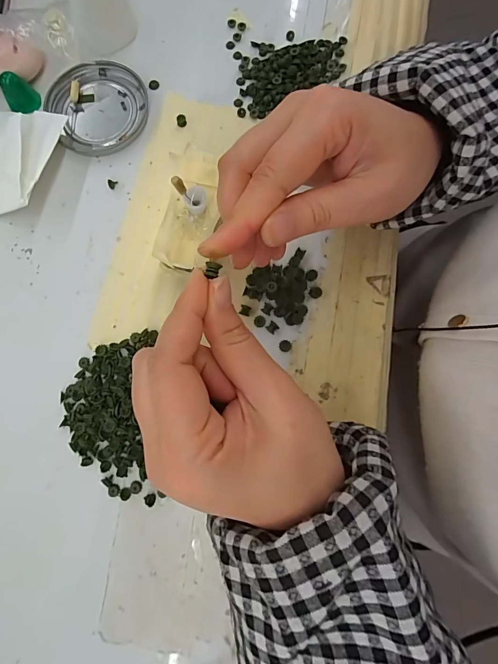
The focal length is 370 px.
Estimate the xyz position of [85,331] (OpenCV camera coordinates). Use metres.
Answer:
(-0.114, -0.003, 0.247)

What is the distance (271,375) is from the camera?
0.161m

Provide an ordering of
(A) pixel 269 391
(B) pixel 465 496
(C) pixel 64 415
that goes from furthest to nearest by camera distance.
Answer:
(C) pixel 64 415 > (B) pixel 465 496 > (A) pixel 269 391

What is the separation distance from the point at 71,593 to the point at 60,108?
1.087 feet

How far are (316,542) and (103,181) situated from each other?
0.821 ft

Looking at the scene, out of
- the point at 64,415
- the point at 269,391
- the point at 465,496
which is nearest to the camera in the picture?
the point at 269,391

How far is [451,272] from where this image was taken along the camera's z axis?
10.18 inches

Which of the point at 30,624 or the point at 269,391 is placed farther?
the point at 30,624

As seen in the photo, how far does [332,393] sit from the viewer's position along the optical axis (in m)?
0.258

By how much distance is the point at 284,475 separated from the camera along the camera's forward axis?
15.3cm

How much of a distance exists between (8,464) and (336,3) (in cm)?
42.6

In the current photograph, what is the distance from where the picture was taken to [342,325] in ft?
0.854

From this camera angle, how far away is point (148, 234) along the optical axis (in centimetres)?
25.3

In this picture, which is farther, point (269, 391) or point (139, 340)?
point (139, 340)

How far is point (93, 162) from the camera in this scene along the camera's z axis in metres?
0.251

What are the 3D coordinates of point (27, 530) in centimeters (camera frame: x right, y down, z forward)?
(-13.8, 11.7, 23.9)

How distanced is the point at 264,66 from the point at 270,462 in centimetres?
28.0

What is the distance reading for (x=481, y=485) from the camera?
0.669 feet

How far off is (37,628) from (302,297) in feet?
0.828

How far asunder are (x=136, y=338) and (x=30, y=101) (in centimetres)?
20.4

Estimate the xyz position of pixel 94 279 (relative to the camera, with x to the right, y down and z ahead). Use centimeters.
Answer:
(-11.2, -4.0, 25.0)

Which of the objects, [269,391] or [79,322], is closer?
[269,391]

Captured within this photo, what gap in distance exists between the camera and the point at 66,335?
246mm
